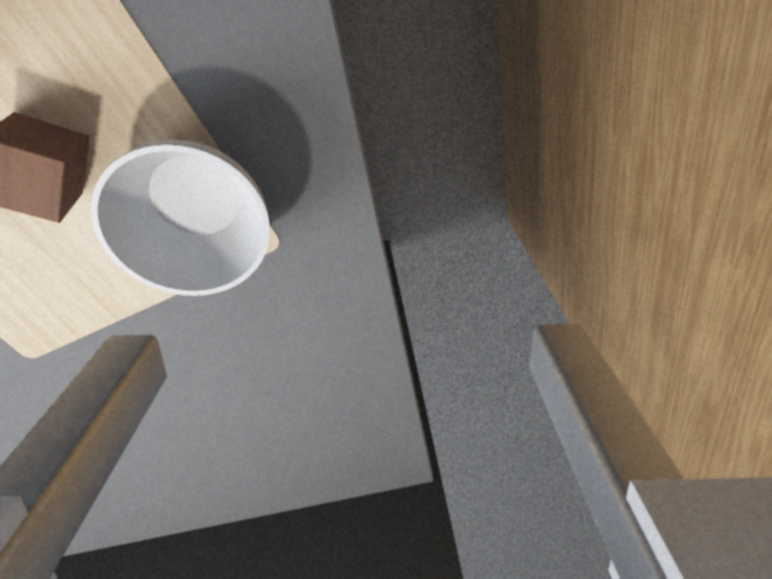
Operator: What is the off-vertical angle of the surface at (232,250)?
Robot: 31 degrees
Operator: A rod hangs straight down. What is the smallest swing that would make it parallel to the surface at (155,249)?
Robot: 29 degrees
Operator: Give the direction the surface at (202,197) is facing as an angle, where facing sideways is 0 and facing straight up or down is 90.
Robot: 90 degrees
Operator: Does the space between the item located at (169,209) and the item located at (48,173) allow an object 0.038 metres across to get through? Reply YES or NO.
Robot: NO
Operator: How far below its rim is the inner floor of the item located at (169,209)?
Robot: 0.049 metres
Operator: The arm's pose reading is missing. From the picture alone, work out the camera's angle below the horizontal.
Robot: 54 degrees
